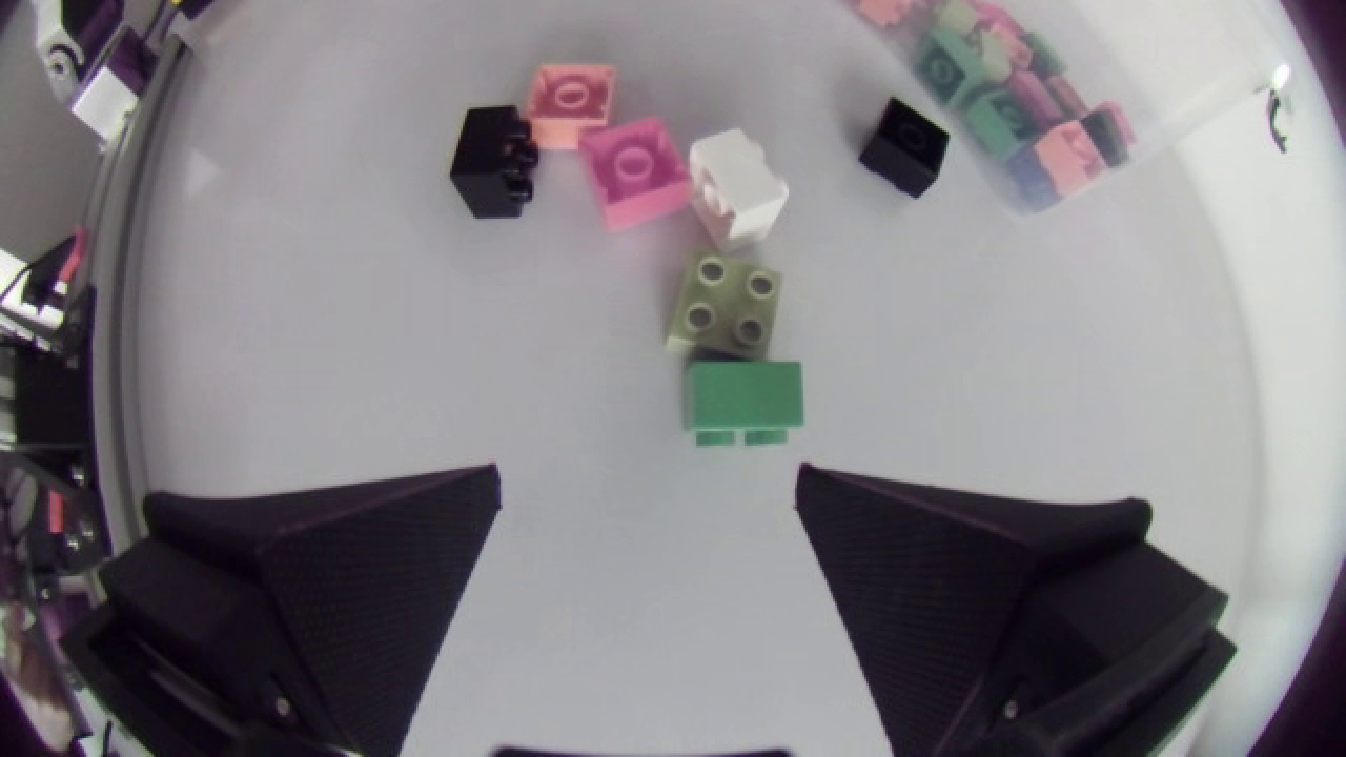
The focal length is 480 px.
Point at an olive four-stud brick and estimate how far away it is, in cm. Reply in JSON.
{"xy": [730, 305], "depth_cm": 14.8}
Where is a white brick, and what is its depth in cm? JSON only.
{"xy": [737, 186], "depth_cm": 14.6}
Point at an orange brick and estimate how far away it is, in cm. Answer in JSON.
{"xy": [568, 99], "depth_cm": 16.7}
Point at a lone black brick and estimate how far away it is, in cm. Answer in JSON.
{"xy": [905, 141], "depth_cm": 16.5}
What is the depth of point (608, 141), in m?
0.160
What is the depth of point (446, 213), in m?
0.174
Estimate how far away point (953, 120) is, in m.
0.191
